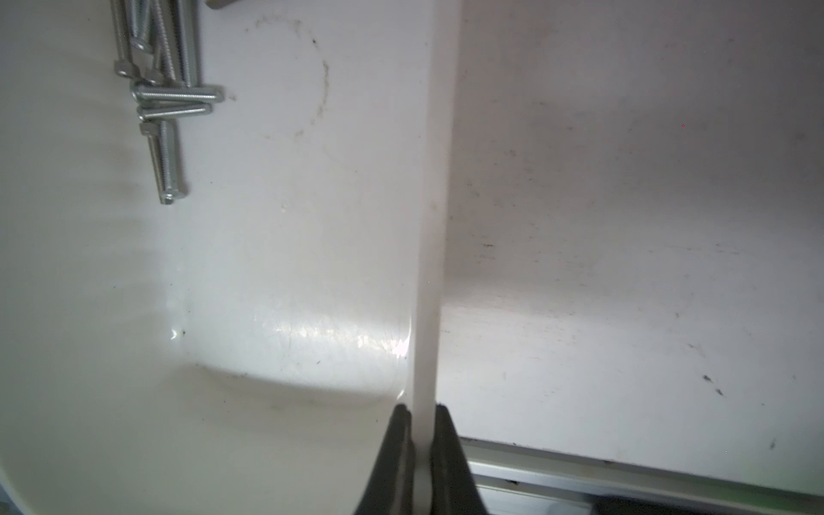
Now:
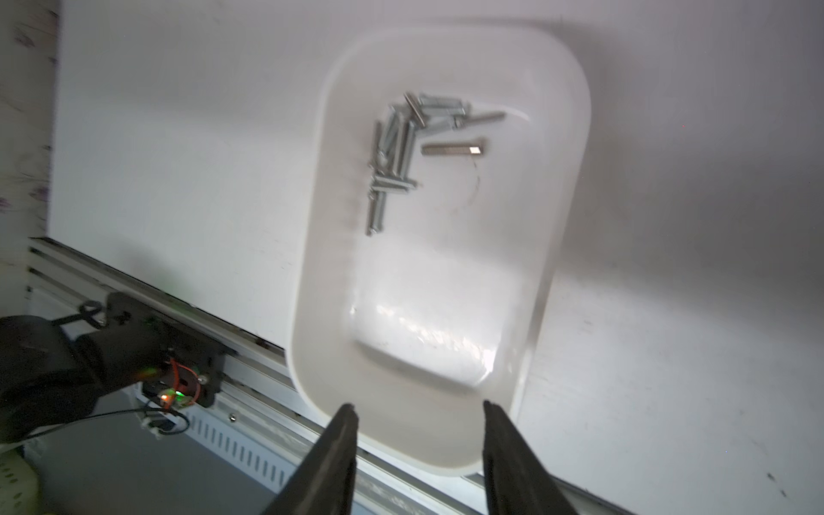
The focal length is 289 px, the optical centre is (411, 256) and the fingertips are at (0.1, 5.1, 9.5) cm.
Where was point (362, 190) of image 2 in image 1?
[129, 126]
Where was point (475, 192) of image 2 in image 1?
[325, 92]
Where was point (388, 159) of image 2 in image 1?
[155, 52]
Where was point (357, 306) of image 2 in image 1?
[182, 325]
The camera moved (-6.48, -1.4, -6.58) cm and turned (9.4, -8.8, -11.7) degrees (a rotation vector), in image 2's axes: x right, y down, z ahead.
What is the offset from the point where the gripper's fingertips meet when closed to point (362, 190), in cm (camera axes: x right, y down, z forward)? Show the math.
Same point in image 1: (129, 126)
Lens distortion: small
Corrected for the turn = (129, 126) rotated by (-9.4, 8.8, 11.7) degrees = (240, 150)
Shift in x = 240 - 362 = -122 px
Pixels from centre = 240 - 411 = -171 px
Depth = (focal length * move right - pixels from centre * move ahead) / shift = (289 * (-6.48) - (-171) * (-6.58)) / (-122) = (-1872.72 - 1125.18) / (-122) = -2997.9 / (-122) = 24.6 cm
Right of the camera ~ -4.2 cm
Down from the camera ~ -5.2 cm
Offset = (right, down, depth) - fingertips = (-4.2, -5.2, 24.6) - (0.1, 5.1, 9.5) = (-4.3, -10.3, 15.1) cm
Between the fingers? no
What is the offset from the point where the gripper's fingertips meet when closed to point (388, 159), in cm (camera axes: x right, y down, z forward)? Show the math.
Same point in image 1: (155, 52)
Lens distortion: small
Corrected for the turn = (155, 52) rotated by (-9.4, 8.8, 11.7) degrees = (276, 98)
Shift in x = 276 - 388 = -112 px
Pixels from centre = 276 - 411 = -135 px
Depth = (focal length * move right - pixels from centre * move ahead) / shift = (289 * (-6.48) - (-135) * (-6.58)) / (-112) = (-1872.72 - 888.3) / (-112) = -2761.02 / (-112) = 24.7 cm
Right of the camera ~ -2.0 cm
Down from the camera ~ -7.7 cm
Offset = (right, down, depth) - fingertips = (-2.0, -7.7, 24.7) - (0.1, 5.1, 9.5) = (-2.1, -12.8, 15.2) cm
Between the fingers? no
